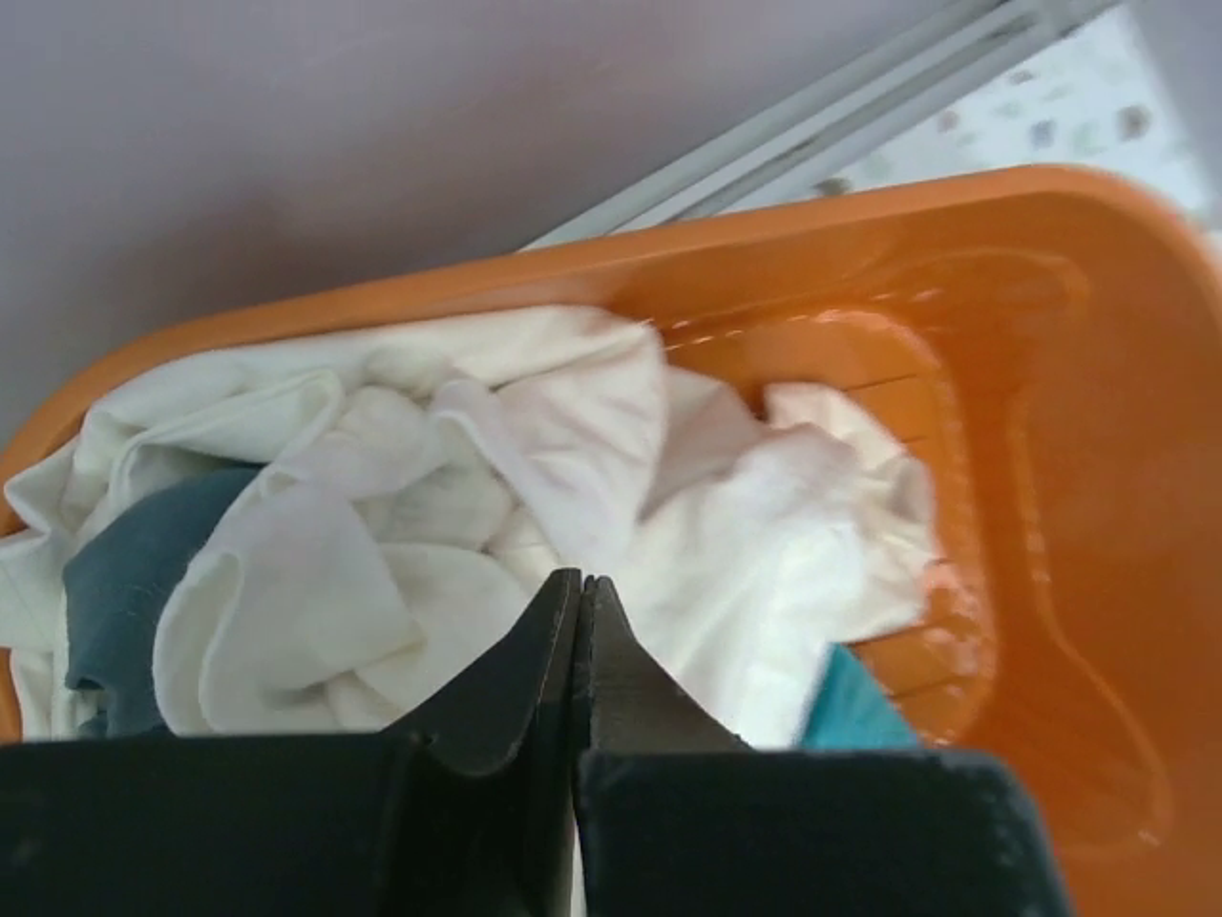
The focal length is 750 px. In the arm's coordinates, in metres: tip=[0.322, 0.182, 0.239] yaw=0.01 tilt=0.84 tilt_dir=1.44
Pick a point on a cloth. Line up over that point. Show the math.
Cloth: at (451, 459)
Going straight down, the gripper lands at: (562, 558)
Gap right in the image: about -0.028 m
Gap up in the image: about 0.024 m
Image right, in the arm's axes = (cos(yaw), sin(yaw)) = (cos(0.01), sin(0.01)) = (1.000, 0.010)
Image up, in the arm's axes = (-sin(yaw), cos(yaw)) = (-0.010, 1.000)
Move = gap right * image right + gap up * image up = -0.028 * (1.000, 0.010) + 0.024 * (-0.010, 1.000) = (-0.028, 0.024) m
Goal = tip + move = (0.322, 0.182) + (-0.028, 0.024) = (0.294, 0.206) m
Length of the move = sqrt((-0.028)^2 + 0.024^2) = 0.037 m
Lined up to begin with (within 0.02 m)? 0.037 >= 0.02, so no
